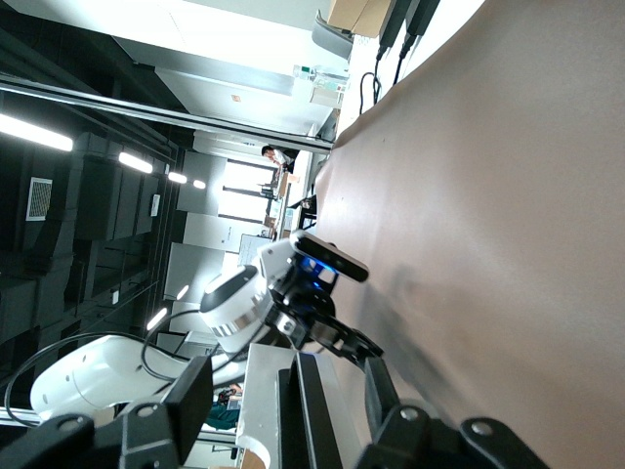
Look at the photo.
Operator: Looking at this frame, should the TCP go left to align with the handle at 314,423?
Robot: No.
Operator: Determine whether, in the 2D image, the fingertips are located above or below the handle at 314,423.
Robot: Above.
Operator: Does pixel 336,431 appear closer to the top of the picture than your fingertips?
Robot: No.
